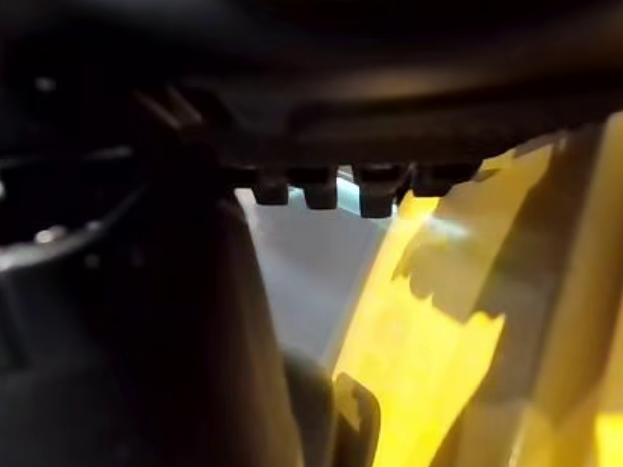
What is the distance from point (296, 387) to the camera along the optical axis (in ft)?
0.321

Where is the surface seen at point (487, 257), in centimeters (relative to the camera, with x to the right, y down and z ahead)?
(3.6, 0.5, 9.4)

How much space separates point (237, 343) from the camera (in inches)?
2.40

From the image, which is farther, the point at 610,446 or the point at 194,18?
the point at 610,446

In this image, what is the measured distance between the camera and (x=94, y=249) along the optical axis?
0.047m

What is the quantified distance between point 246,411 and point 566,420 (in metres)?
0.059

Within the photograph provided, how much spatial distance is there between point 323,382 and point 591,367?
0.053m

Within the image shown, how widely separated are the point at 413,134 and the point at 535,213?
3.4cm

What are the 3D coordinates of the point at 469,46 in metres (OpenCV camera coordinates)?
(0.019, -0.022, 0.055)

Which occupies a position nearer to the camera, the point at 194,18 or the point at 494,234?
the point at 194,18

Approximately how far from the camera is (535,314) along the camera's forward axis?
3.29 inches

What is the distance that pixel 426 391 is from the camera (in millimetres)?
102

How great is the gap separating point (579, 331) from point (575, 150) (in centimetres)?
3.3

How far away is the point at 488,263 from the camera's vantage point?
95 millimetres

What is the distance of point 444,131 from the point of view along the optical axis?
0.211 feet

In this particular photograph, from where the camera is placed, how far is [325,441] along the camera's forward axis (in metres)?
0.103

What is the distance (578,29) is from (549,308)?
0.048 meters

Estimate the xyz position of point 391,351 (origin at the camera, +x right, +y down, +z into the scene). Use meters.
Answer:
(0.020, 0.029, 0.112)

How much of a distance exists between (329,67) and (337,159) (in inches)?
0.54

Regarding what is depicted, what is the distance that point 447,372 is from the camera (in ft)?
0.335
